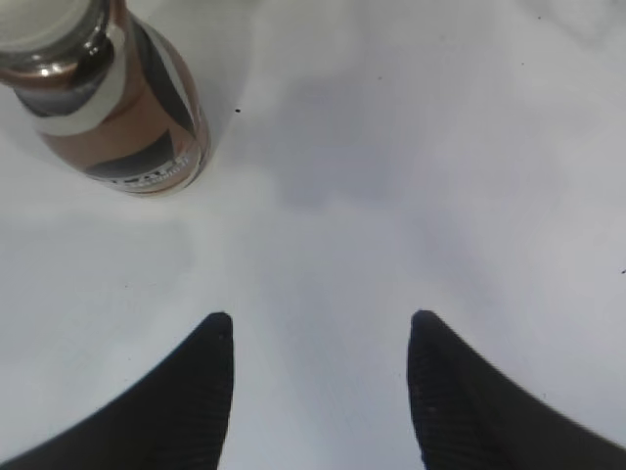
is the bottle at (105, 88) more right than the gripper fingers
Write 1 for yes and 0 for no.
0

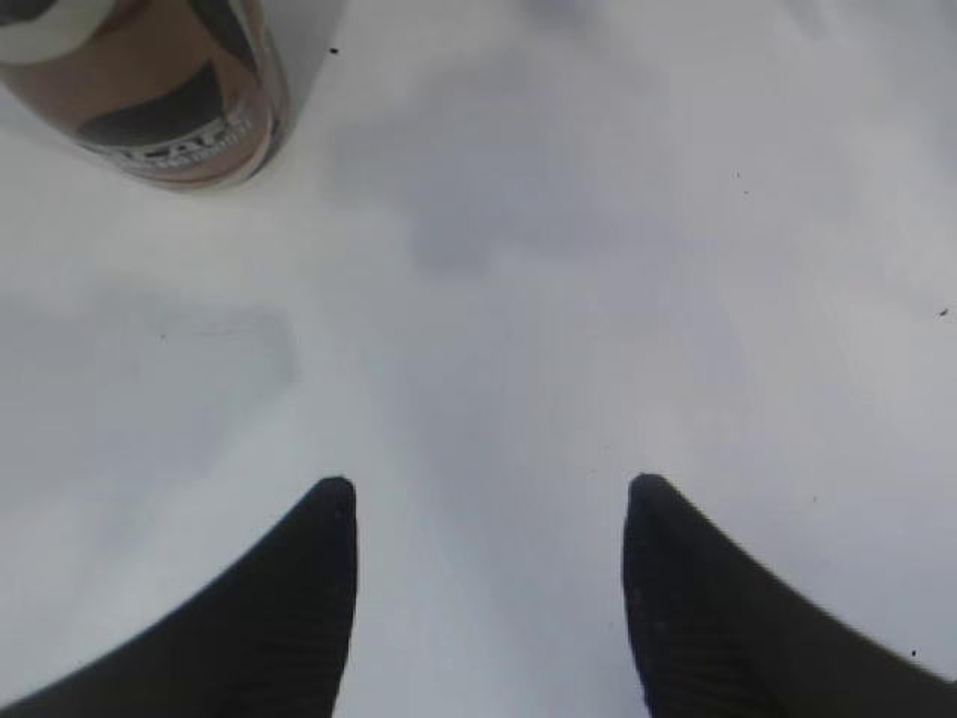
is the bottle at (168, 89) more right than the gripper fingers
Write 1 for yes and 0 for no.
0

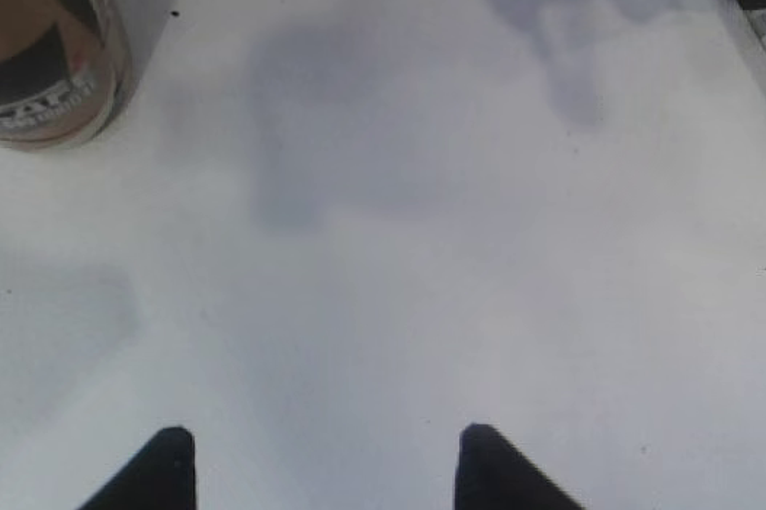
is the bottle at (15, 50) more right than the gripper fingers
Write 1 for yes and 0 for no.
0

